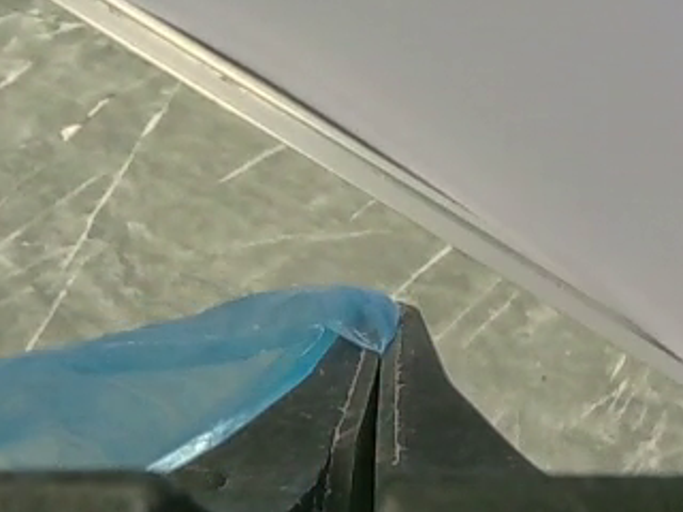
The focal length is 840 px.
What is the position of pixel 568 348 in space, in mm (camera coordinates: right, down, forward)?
(174, 71, 633)

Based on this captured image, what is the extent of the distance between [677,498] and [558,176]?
592 mm

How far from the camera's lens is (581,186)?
1.961 ft

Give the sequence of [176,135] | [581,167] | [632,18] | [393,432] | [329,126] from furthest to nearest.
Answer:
[329,126] > [176,135] > [581,167] > [632,18] > [393,432]

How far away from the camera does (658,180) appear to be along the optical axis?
557 mm

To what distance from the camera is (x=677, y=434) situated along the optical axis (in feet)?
2.05

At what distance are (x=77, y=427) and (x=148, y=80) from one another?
26.9 cm

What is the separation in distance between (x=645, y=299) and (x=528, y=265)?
0.10 m

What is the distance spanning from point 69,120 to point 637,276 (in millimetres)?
435

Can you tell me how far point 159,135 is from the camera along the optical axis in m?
0.62

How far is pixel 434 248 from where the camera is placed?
642 millimetres

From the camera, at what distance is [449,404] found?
0.10 meters

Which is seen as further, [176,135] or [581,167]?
[176,135]

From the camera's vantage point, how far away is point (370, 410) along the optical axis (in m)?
0.10

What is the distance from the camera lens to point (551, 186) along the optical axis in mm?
613

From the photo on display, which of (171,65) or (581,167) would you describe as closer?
(581,167)

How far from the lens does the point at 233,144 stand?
2.092ft

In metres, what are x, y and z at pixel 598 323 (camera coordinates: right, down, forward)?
(0.205, 0.053, 0.655)

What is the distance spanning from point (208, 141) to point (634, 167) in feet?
1.01

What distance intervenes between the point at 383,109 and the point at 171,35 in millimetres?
182

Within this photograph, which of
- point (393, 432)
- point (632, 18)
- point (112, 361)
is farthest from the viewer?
point (112, 361)

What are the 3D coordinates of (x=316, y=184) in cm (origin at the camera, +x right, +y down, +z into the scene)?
(-1.8, -5.5, 64.0)
